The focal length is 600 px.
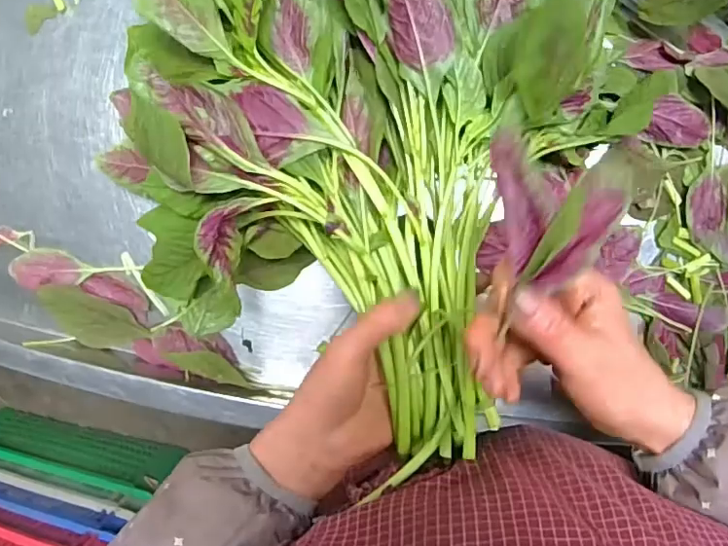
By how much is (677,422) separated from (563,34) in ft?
0.722

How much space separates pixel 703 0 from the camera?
1.143ft

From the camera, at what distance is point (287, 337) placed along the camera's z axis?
0.440m

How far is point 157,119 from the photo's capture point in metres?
0.324

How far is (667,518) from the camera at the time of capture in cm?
24.7

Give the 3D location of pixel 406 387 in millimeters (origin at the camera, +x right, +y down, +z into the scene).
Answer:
(25, 65, 336)

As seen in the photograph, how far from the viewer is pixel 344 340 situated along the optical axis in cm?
31.4

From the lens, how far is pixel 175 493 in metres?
0.306

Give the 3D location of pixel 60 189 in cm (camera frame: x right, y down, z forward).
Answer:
(-23.7, -6.3, 42.2)

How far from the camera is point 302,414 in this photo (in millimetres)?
327

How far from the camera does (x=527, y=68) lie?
30.4cm

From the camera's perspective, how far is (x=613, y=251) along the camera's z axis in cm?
42.0

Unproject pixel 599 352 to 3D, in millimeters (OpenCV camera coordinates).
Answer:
(110, 38, 263)
